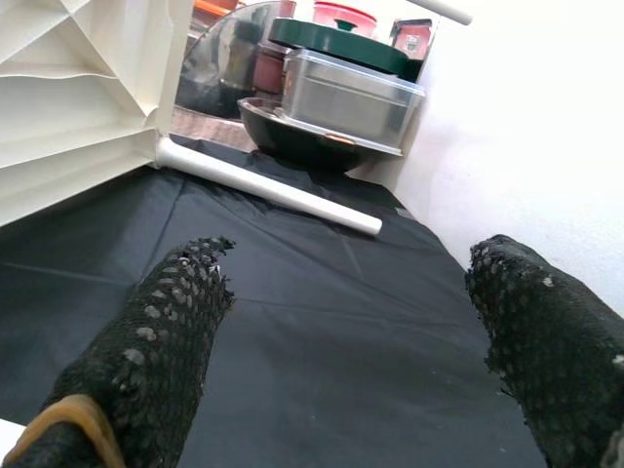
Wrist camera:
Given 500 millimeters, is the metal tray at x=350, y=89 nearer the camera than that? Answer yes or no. no
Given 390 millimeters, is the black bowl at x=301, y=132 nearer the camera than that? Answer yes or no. no
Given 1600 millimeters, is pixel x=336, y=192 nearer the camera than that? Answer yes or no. yes
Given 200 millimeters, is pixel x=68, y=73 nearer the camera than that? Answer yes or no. no
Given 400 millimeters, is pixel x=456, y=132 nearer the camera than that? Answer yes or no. no
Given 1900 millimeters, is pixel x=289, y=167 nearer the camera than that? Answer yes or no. yes
